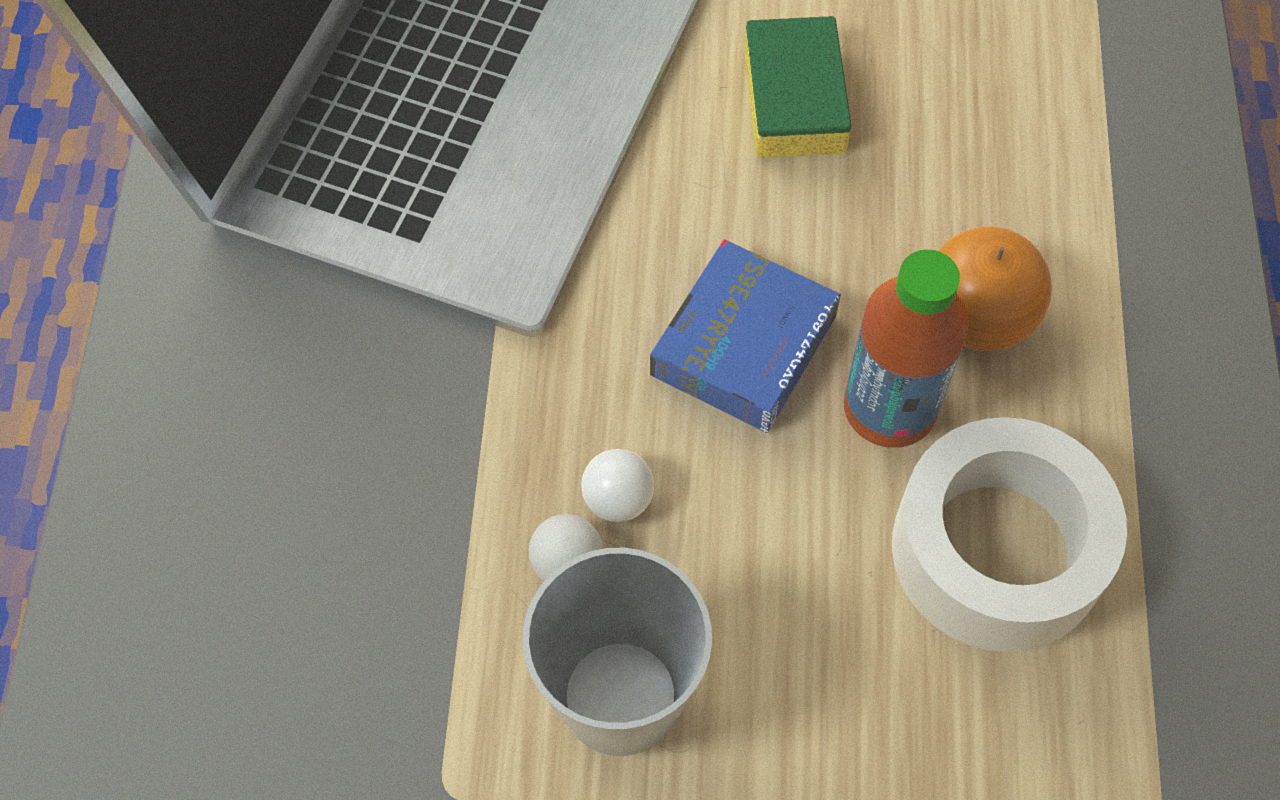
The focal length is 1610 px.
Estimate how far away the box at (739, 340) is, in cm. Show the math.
Actual span ~ 9.3 cm
Edges: (704, 401), (783, 267)
Span in the image = sqrt((783 - 704)**2 + (401 - 267)**2) = 156 px
Depth = focal length * actual span / span in the image = 1610 * 9.3 / 156 = 96.0 cm
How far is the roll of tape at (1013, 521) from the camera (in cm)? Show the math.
Actual span ~ 12.5 cm
Edges: (941, 630), (1070, 437)
Span in the image = sqrt((1070 - 941)**2 + (630 - 437)**2) = 232 px
Depth = focal length * actual span / span in the image = 1610 * 12.5 / 232 = 86.7 cm
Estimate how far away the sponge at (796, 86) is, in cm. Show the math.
Actual span ~ 6.0 cm
Edges: (749, 92), (844, 81)
Span in the image = sqrt((844 - 749)**2 + (92 - 81)**2) = 96 px
Depth = focal length * actual span / span in the image = 1610 * 6.0 / 96 = 100.6 cm
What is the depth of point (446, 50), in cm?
102.4
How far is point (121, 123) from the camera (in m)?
1.891
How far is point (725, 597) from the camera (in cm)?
87.1
